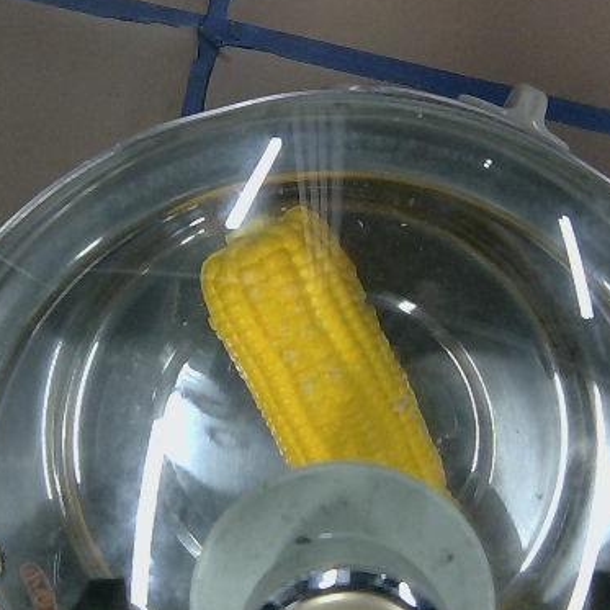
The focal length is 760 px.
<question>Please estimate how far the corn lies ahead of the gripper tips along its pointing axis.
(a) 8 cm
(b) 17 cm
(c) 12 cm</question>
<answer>a</answer>
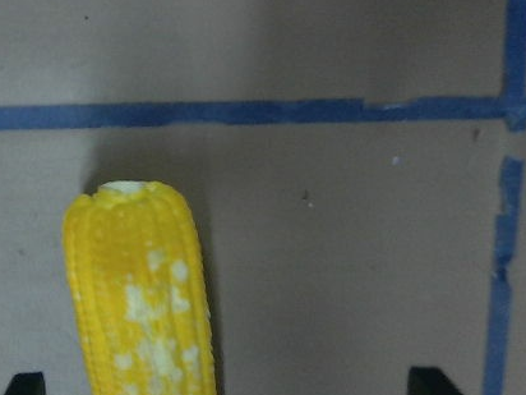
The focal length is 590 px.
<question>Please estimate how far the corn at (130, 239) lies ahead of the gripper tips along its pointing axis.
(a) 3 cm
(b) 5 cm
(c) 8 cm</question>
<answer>b</answer>
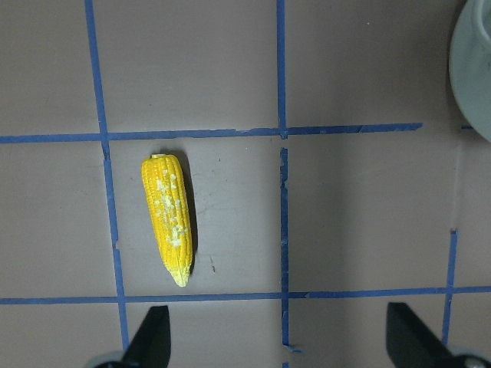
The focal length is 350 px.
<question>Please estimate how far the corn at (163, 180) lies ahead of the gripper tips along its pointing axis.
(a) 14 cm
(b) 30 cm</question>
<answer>b</answer>
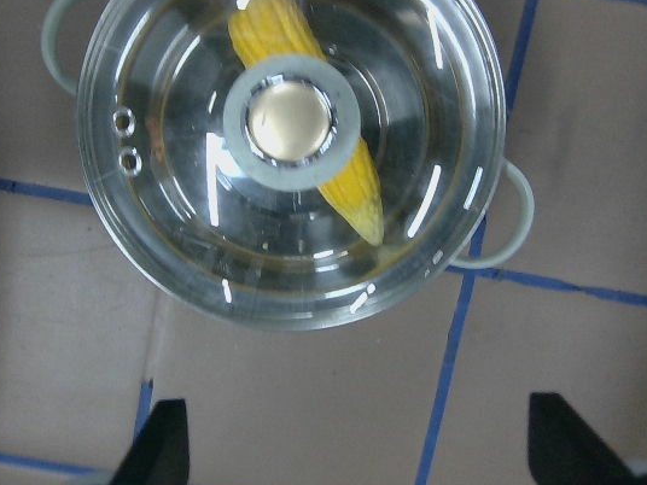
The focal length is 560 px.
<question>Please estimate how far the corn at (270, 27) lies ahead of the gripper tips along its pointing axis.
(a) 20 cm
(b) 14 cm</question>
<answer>a</answer>
